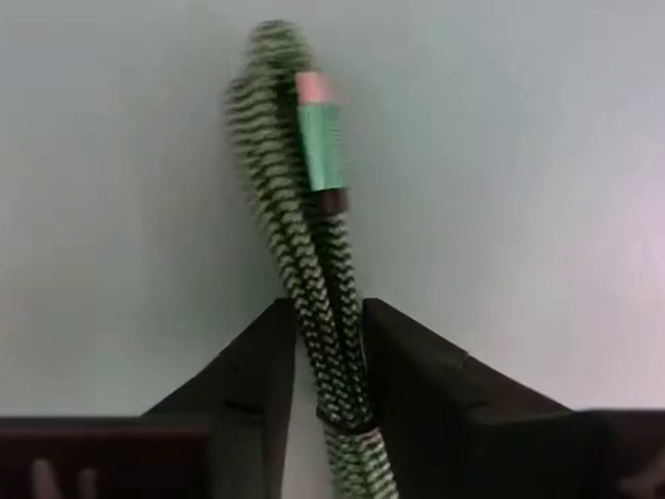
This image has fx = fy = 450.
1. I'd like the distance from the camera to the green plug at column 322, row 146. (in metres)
approx. 0.091 metres
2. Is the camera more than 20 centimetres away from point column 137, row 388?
no
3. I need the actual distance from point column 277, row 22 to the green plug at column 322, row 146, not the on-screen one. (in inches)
approx. 1.0 inches
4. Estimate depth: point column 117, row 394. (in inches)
approx. 3.6 inches
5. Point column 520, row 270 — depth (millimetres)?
approx. 104 millimetres
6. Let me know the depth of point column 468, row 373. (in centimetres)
approx. 7.1 centimetres
